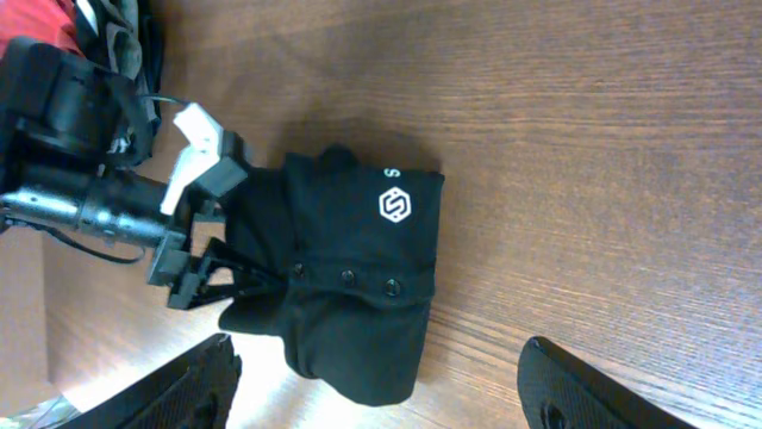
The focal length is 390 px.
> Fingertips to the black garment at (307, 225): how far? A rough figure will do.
about 23 cm
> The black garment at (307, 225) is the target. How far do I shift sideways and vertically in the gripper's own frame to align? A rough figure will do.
left 6 cm, then down 7 cm
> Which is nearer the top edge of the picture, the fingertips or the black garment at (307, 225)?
the black garment at (307, 225)
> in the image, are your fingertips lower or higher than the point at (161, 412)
higher
